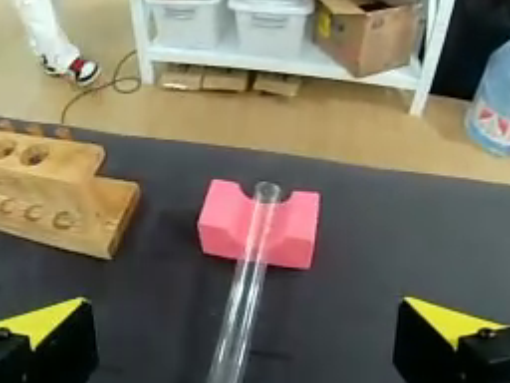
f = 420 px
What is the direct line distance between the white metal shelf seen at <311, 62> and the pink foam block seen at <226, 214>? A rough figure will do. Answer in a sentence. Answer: The estimated distance from the pink foam block seen at <226, 214> to the white metal shelf seen at <311, 62> is 137 centimeters.
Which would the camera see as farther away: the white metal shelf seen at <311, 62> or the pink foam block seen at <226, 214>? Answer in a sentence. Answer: As for the white metal shelf seen at <311, 62> and the pink foam block seen at <226, 214>, the farther away is the white metal shelf.
